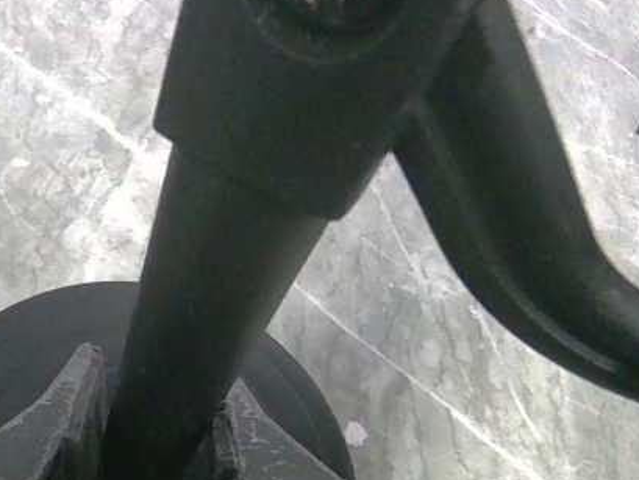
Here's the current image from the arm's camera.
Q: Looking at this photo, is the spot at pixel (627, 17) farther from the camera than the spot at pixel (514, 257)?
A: yes
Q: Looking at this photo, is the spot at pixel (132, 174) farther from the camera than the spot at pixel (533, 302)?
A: yes
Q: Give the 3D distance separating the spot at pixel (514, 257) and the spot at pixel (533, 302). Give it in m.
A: 0.005
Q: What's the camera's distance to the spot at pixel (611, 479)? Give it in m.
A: 0.210
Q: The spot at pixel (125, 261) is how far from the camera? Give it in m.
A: 0.196
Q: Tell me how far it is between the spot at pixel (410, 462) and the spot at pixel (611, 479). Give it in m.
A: 0.064
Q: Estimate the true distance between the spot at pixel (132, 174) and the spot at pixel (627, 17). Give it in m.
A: 0.297
